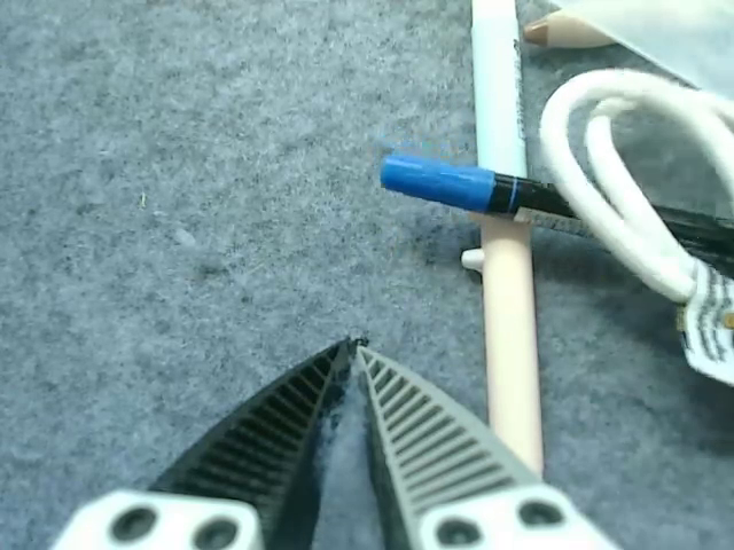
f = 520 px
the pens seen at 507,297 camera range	13cm
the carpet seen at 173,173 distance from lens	15cm
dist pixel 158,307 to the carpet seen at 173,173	4cm
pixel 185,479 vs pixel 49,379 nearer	pixel 185,479
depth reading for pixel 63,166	16cm
